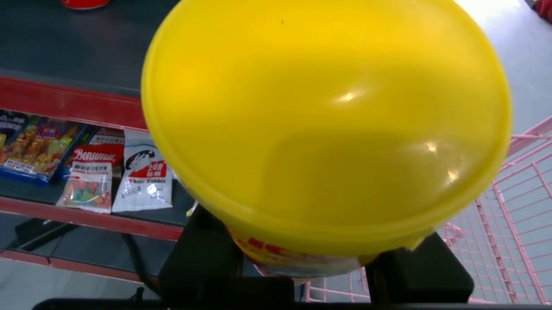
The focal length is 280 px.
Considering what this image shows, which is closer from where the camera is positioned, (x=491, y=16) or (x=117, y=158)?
(x=117, y=158)

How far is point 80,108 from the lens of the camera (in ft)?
1.077

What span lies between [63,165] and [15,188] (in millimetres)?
111

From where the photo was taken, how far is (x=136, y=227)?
2.249ft

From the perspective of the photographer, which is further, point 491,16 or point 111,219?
point 491,16

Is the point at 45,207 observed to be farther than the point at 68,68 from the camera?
Yes

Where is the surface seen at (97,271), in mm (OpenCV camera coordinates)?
(-629, 410, 1011)

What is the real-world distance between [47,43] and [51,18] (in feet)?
0.219

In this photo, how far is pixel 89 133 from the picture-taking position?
2.513 feet

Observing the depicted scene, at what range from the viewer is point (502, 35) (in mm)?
2386

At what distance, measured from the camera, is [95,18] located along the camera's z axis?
0.410 metres

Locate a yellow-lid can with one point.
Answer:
[328, 128]

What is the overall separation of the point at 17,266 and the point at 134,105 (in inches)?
45.52

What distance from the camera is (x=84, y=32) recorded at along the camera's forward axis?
38.8 cm

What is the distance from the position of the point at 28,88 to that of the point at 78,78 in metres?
0.054

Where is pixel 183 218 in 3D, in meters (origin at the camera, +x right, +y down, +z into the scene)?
(-0.217, 0.149, 0.680)

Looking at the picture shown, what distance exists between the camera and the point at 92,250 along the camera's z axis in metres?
1.019

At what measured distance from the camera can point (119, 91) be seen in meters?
0.321
